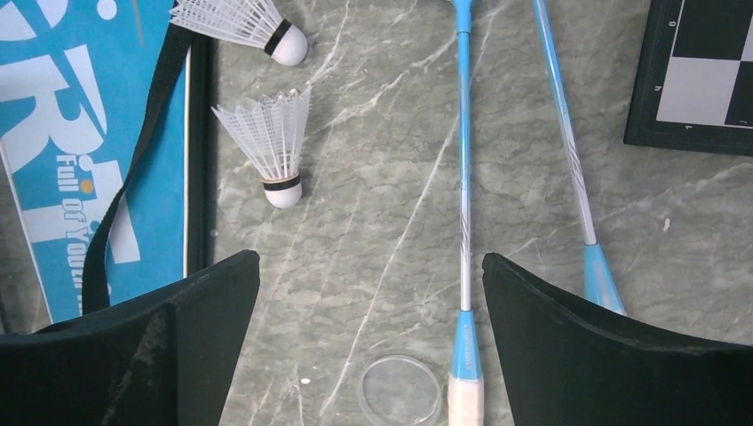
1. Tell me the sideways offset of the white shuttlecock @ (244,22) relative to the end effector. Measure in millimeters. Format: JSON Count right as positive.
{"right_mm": -88}
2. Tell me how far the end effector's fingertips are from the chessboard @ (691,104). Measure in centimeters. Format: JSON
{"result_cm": 21.4}
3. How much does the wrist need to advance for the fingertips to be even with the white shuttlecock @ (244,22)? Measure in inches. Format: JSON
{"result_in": 7.1}
